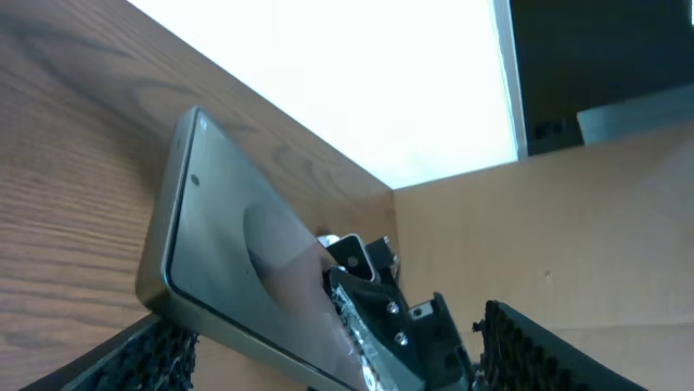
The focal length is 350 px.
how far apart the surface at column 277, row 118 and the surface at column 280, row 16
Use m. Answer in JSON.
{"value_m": 0.207}
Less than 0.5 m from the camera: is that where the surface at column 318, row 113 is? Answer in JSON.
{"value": false}
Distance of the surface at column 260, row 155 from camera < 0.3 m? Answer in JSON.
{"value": false}
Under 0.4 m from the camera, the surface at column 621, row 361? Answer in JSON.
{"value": false}
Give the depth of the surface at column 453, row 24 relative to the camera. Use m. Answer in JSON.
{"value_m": 0.470}
